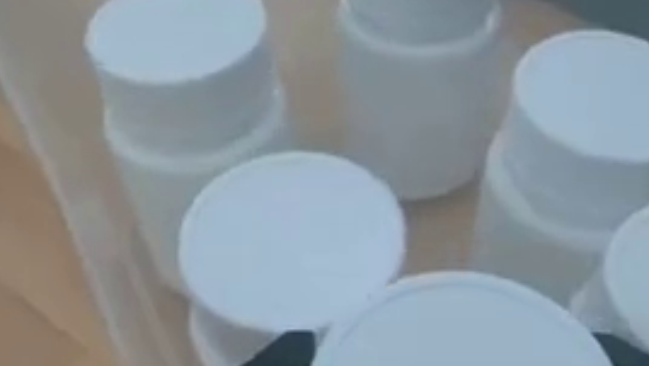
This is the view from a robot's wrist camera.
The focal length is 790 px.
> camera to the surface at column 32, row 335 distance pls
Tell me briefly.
The estimated depth of the surface at column 32, row 335 from the camera is 19.9 centimeters.
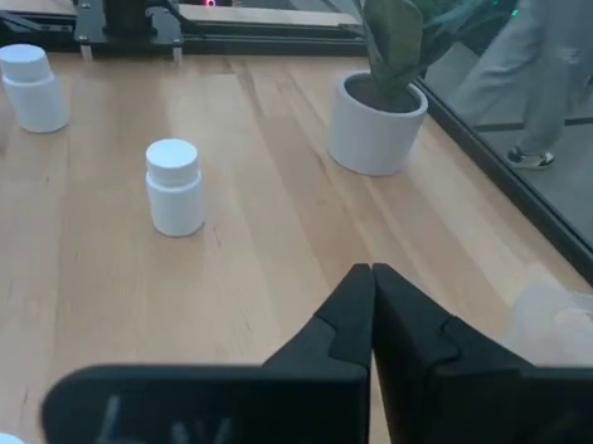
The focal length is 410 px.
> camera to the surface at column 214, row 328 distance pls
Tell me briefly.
The estimated depth of the surface at column 214, row 328 from the camera is 28.4 centimeters.
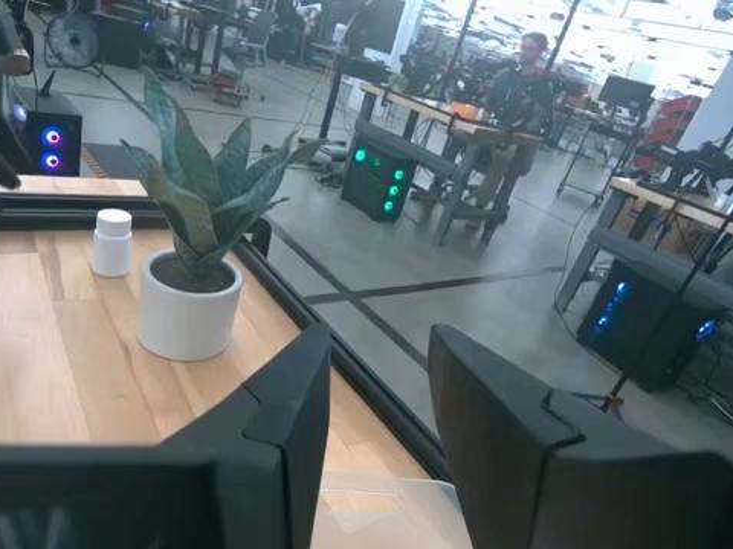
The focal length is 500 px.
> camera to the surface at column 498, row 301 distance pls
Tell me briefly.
The estimated depth of the surface at column 498, row 301 from the camera is 312.0 centimeters.
